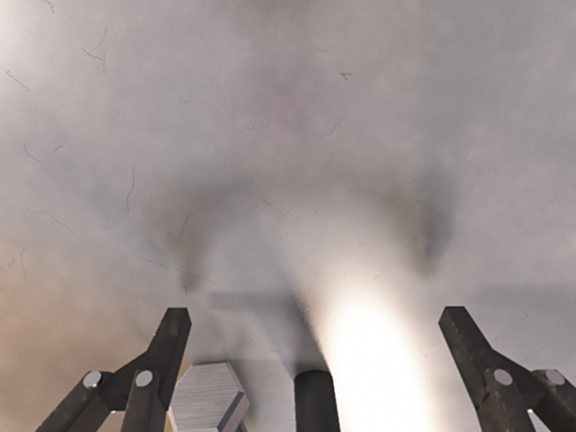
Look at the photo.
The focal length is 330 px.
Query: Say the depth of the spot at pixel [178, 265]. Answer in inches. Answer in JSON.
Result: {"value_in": 4.6}
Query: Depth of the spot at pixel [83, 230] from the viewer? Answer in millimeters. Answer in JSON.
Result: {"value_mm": 108}
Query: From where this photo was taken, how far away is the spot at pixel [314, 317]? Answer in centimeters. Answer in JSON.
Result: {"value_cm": 13.8}
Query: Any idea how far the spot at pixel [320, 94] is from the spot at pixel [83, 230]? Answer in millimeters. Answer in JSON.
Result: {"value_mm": 87}
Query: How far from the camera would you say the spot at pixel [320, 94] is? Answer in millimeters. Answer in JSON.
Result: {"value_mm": 84}
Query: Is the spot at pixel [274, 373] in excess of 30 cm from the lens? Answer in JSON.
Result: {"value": false}
